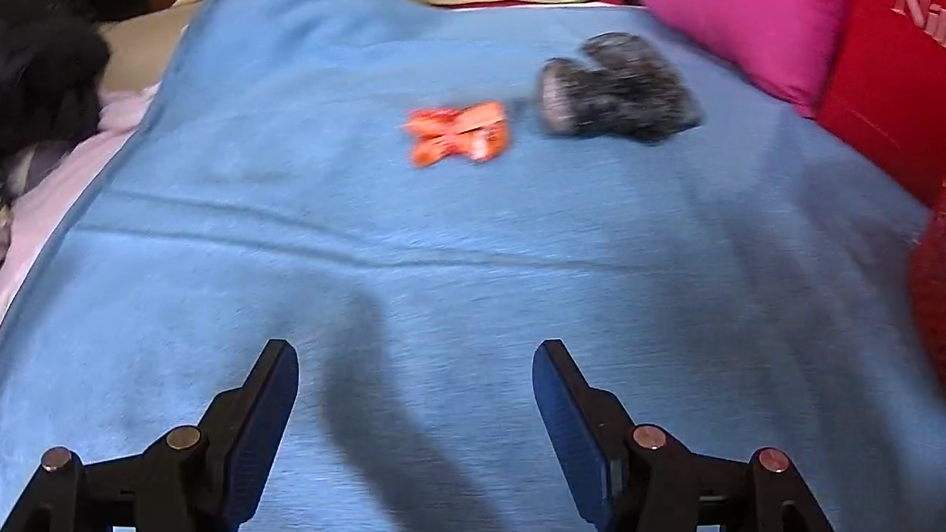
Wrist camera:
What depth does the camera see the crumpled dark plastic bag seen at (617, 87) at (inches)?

That's 11.7 inches.

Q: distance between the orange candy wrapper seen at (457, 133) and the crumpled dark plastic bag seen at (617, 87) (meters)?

Around 0.124 meters, point to point.

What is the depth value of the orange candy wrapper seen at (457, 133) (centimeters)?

It's roughly 32.4 centimeters from the lens.

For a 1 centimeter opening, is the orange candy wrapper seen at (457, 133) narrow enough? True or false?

false

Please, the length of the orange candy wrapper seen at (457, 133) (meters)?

0.072 meters end to end.

